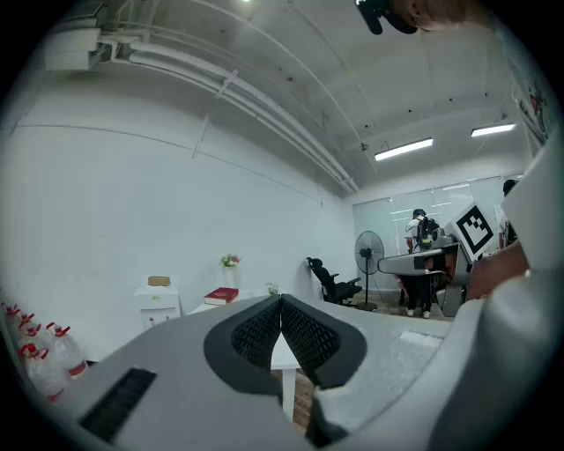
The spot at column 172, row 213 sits 1.017 m from the camera.
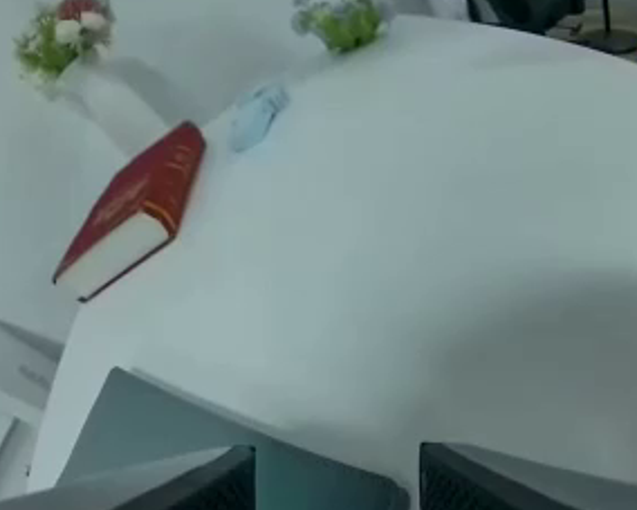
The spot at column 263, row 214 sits 0.286 m from the camera.
